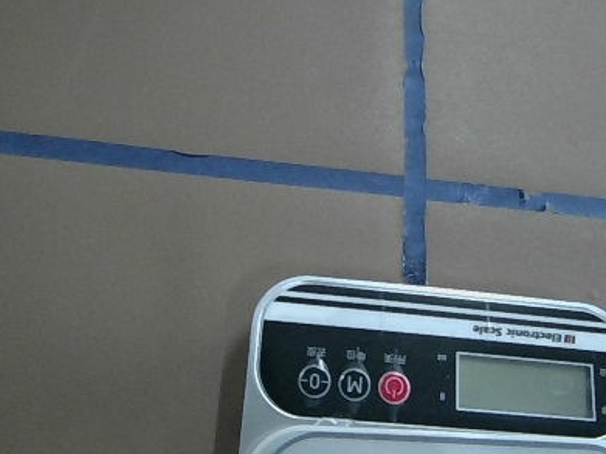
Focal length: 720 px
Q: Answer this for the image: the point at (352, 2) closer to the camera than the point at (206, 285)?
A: no
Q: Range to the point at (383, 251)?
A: roughly 29.8 cm
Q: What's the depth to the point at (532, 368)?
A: roughly 26.9 cm
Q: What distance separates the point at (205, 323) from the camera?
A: roughly 27.9 cm
